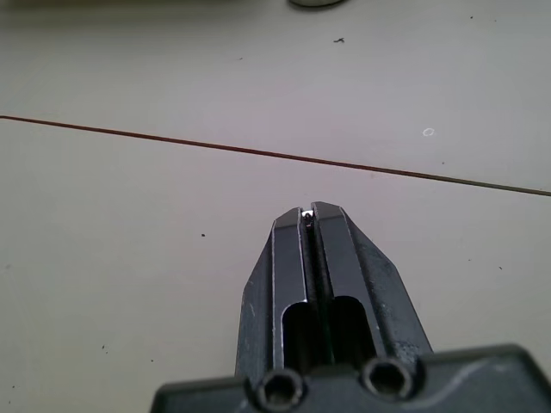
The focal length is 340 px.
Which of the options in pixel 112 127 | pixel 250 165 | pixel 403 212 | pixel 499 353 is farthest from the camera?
pixel 112 127

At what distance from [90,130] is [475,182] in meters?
0.193

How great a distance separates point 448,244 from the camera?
112 millimetres

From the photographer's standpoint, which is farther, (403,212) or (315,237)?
(403,212)

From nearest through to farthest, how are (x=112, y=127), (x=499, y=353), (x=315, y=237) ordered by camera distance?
(x=499, y=353) → (x=315, y=237) → (x=112, y=127)

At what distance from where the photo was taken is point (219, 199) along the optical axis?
0.463 ft

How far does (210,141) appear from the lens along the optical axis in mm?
163

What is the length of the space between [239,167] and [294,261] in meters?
0.088

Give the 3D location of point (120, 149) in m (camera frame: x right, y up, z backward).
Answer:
(-0.080, 0.028, -0.174)

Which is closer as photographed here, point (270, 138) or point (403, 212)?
point (403, 212)

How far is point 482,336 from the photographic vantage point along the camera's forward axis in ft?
0.307

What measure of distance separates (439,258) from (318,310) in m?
0.064

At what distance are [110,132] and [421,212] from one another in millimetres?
161

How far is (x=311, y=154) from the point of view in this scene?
146mm

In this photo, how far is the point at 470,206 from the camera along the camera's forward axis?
120 millimetres

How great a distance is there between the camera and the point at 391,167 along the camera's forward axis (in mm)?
134

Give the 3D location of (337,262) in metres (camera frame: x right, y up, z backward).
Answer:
(0.012, -0.012, -0.066)

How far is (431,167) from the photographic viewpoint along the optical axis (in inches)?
5.15

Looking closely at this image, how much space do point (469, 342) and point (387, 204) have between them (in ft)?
0.169

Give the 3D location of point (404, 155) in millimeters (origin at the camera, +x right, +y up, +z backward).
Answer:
(53, 19, -137)

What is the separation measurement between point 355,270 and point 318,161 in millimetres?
85

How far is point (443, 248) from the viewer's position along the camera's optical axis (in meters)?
0.111

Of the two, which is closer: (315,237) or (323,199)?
(315,237)
